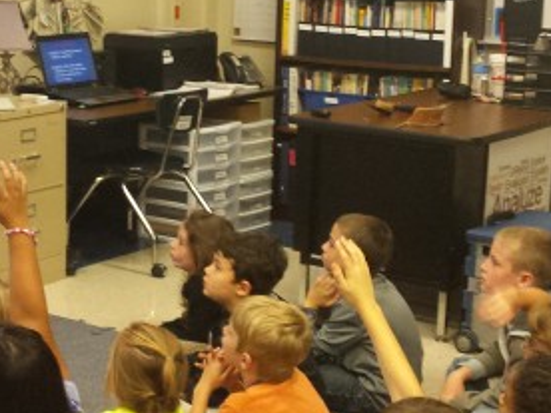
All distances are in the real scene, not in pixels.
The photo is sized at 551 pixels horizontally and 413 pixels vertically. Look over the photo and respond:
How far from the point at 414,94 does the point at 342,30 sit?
679 millimetres

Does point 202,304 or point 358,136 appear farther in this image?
point 358,136

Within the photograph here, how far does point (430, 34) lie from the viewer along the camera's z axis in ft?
20.5

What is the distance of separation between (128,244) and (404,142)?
1679 millimetres

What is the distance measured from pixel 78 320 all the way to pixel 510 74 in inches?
75.2

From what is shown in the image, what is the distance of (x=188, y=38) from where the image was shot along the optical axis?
648cm

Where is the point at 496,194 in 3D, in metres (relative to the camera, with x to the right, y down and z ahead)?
(0.77, -0.04, 5.16)

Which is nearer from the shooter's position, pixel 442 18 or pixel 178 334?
pixel 178 334

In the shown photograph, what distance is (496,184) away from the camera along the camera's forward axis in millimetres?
5152

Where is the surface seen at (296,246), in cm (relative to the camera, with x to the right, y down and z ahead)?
(8, 15, 537)

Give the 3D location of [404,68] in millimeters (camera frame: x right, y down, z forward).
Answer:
(557, -605, 6319)

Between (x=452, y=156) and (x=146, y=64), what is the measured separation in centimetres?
182

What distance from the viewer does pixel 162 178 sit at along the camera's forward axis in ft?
20.1

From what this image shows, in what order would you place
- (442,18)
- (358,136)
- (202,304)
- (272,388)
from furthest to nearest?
(442,18), (358,136), (202,304), (272,388)

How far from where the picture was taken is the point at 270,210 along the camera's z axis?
669 centimetres

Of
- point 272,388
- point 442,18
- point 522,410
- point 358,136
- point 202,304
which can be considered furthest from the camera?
point 442,18

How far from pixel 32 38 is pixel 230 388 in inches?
117

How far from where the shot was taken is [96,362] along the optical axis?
181 inches

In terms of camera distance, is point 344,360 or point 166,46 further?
point 166,46

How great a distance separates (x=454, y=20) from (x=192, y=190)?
4.42 ft

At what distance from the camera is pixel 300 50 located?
656 cm

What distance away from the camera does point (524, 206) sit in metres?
5.41

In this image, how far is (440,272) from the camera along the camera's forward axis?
5.08m
